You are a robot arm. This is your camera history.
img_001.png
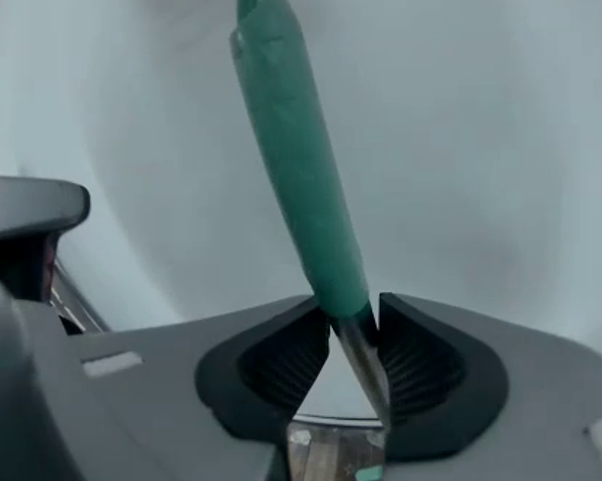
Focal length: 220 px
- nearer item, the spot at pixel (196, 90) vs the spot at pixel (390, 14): The spot at pixel (390, 14)
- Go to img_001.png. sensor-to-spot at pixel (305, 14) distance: 12.2 centimetres
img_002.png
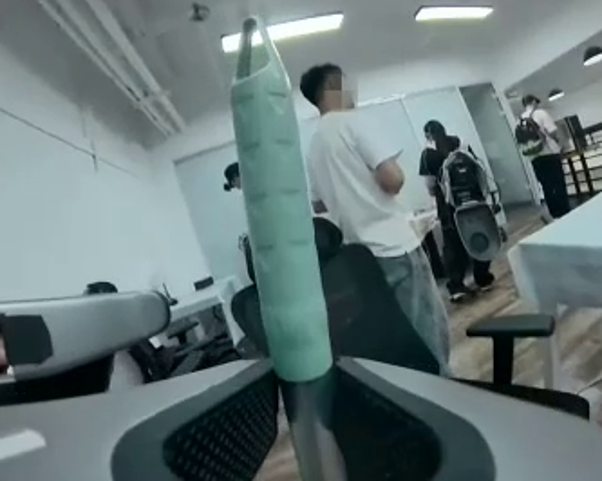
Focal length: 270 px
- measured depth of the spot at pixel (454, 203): 187.4 centimetres
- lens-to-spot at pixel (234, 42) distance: 206.2 centimetres
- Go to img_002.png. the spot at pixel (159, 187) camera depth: 314.4 centimetres
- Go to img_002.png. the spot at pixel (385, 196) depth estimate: 100.7 centimetres
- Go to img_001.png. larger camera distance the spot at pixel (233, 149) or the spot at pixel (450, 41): The spot at pixel (233, 149)
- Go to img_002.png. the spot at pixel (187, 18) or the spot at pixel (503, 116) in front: The spot at pixel (187, 18)
